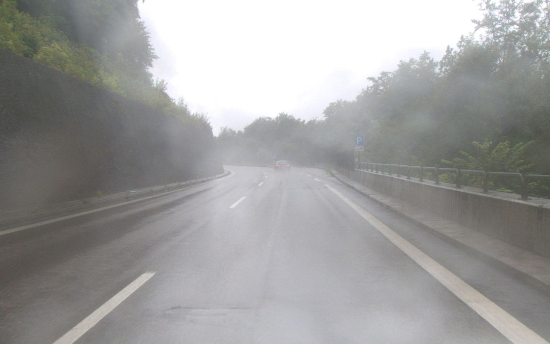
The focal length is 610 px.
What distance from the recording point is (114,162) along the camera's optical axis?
27.4 m

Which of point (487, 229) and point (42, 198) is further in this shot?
point (42, 198)

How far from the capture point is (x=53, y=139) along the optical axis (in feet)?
68.6

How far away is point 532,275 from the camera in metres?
7.41

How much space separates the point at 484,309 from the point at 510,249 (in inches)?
137

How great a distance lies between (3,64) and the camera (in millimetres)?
18958

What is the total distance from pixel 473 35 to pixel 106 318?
25973 mm

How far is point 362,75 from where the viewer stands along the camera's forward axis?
37895mm

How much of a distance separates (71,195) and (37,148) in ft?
6.88

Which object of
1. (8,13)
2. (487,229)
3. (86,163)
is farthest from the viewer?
(8,13)

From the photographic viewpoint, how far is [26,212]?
16798 millimetres

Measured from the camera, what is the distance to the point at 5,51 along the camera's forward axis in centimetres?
2061

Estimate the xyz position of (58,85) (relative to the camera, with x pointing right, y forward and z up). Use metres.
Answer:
(-8.12, 23.26, 3.11)

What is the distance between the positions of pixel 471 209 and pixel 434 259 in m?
3.43

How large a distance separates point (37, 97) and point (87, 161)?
3603 millimetres

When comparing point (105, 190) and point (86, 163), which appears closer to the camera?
point (86, 163)

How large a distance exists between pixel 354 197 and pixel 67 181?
21.3 meters

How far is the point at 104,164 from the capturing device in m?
25.5

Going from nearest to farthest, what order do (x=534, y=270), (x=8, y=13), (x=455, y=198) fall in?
(x=534, y=270) < (x=455, y=198) < (x=8, y=13)

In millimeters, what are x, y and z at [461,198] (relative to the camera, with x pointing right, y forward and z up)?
(4043, 12996, -550)

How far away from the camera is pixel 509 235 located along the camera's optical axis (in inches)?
396

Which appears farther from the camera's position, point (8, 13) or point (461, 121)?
point (8, 13)

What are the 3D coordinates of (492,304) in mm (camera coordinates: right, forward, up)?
(2332, 6436, -1348)
